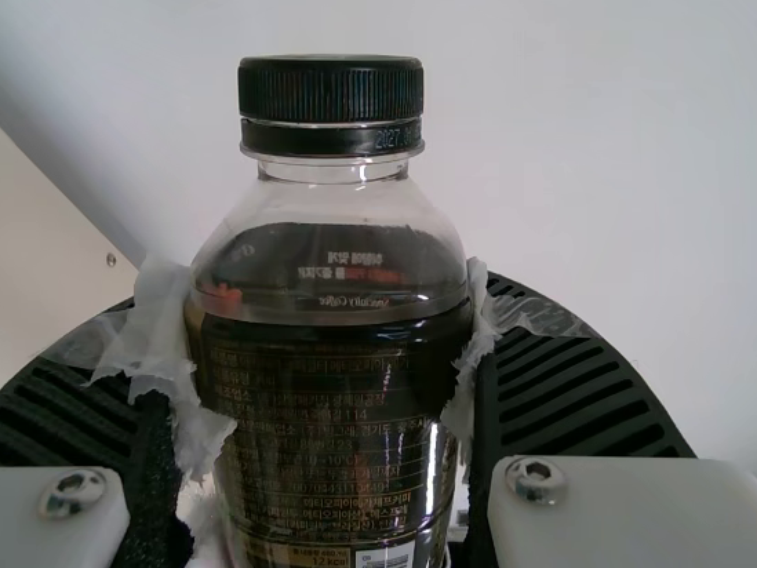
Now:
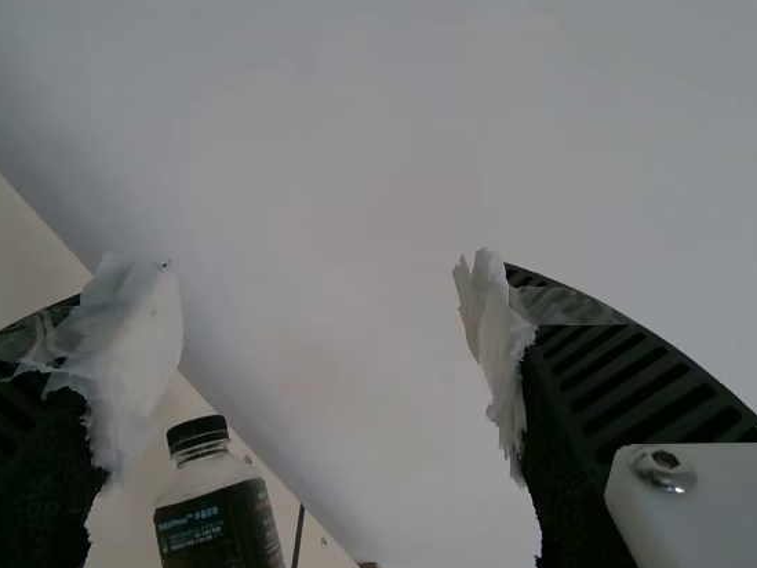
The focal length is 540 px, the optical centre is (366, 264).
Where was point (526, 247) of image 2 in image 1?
[432, 11]
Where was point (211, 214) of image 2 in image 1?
out of view
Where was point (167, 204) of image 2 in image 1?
out of view
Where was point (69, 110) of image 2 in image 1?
out of view
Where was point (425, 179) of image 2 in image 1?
out of view
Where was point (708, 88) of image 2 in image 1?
out of view
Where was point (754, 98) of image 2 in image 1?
out of view
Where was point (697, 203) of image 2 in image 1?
out of view
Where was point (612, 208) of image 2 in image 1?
out of view
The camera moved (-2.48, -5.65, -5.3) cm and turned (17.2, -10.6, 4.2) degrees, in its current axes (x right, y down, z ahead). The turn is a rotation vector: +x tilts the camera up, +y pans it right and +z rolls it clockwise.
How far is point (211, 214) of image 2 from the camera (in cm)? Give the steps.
Same point in image 1: out of view, so can't triangulate
Depth: about 48.5 cm
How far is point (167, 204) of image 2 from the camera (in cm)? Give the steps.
Same point in image 1: out of view, so can't triangulate
Depth: about 48.0 cm
